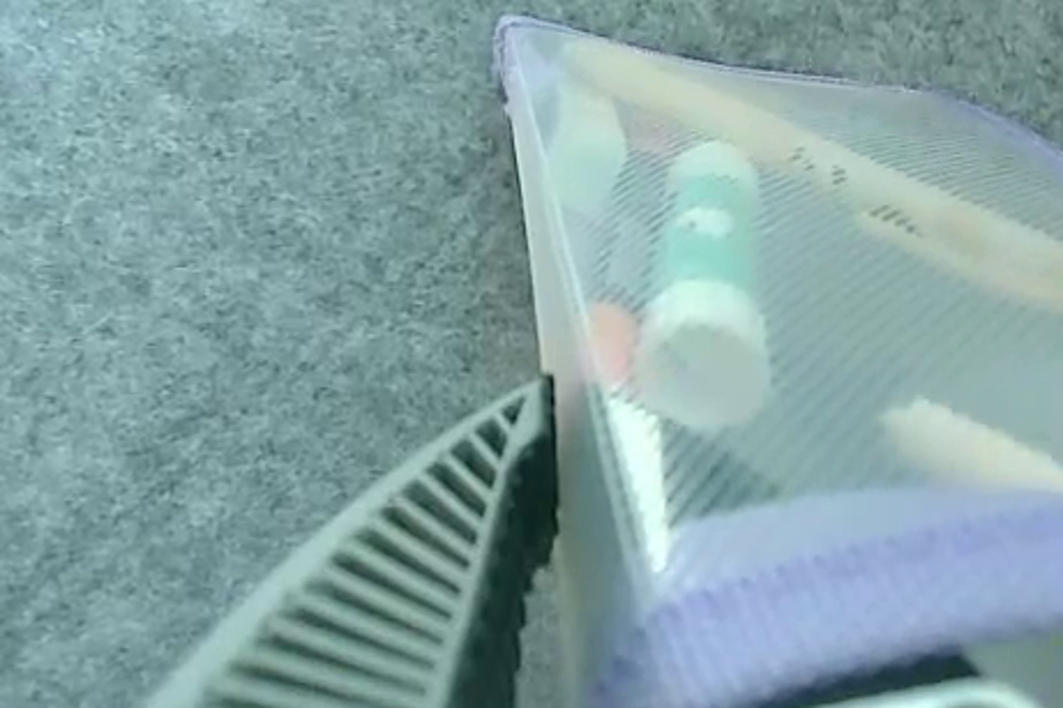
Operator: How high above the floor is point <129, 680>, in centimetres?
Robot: 0.0
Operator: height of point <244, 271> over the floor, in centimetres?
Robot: 0.0
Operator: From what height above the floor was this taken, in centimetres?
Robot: 26.1
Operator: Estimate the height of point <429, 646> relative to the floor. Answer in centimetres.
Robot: 16.7
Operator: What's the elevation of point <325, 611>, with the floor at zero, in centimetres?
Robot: 16.3
